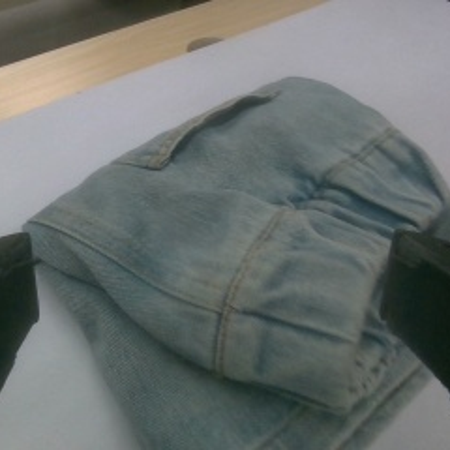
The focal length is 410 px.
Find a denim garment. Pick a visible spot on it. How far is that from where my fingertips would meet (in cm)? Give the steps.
Where the fingertips would meet: pixel (203, 252), depth ~ 11.4 cm
Denim garment: pixel (210, 248), depth ~ 16.2 cm
Forward = object depth - fingertip depth = 16.2 - 11.4 = 4.8 cm
Right of the fingertips ~ 0.7 cm
Down from the fingertips ~ 0.2 cm
Total distance = sqrt(forward**2 + right**2 + down**2) = sqrt(4.8**2 + 0.7**2 + 0.2**2) = 4.9 cm
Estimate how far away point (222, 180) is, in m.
0.188
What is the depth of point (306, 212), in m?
0.168
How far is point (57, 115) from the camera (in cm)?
28.3
